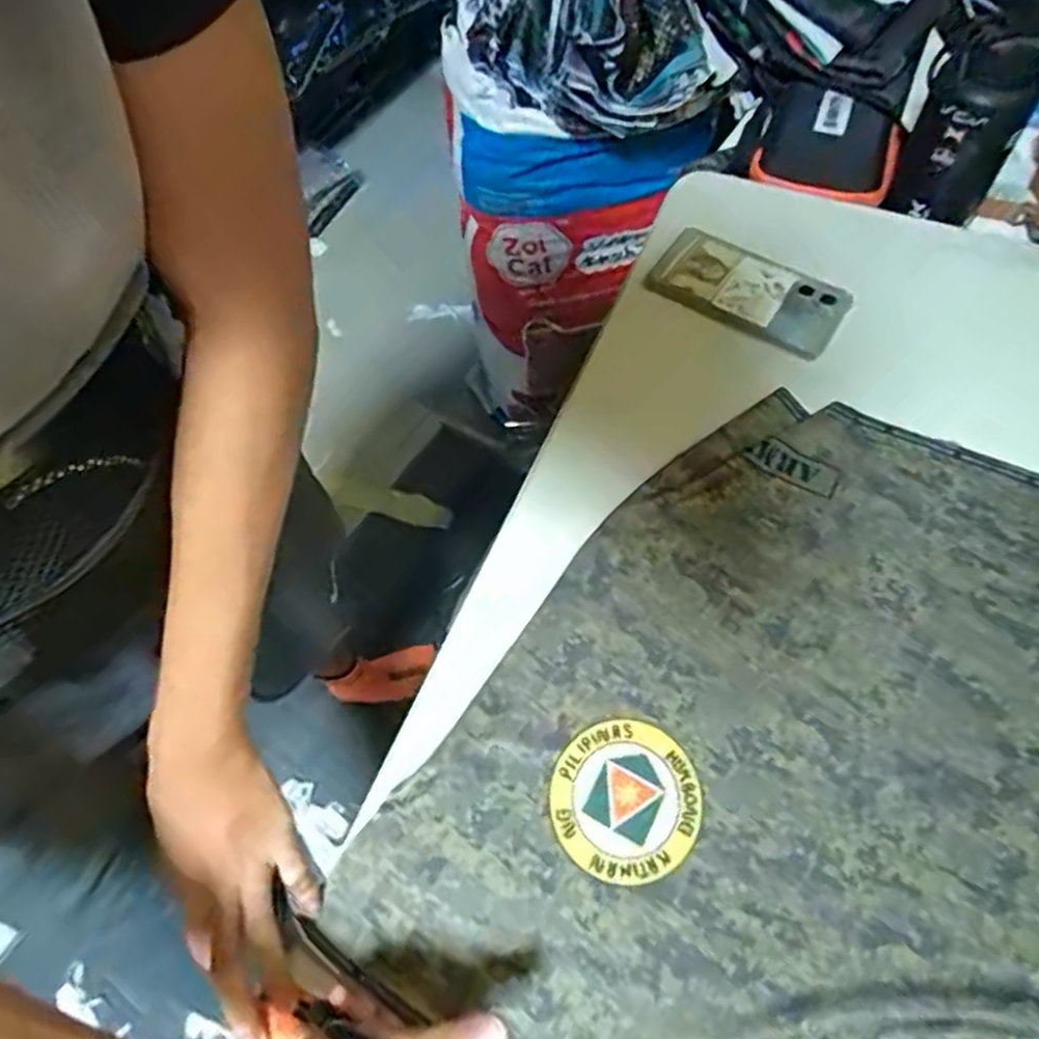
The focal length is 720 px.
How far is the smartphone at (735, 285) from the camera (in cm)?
65.6
